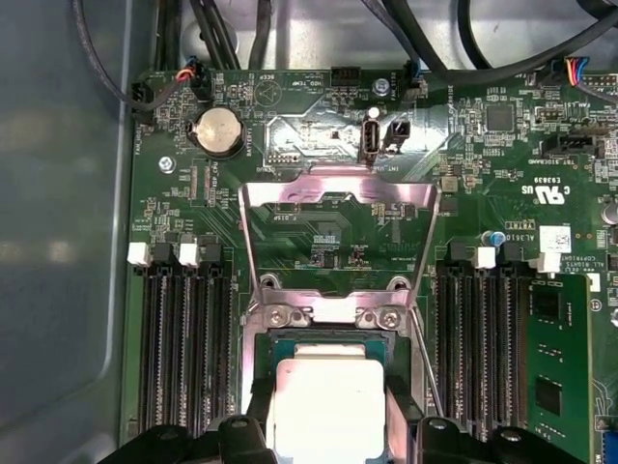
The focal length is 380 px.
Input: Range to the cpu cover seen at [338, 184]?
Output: 16.1 cm
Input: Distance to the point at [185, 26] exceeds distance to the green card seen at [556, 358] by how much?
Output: 5.5 cm
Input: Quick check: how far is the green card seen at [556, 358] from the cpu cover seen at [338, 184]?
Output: 10.4 cm
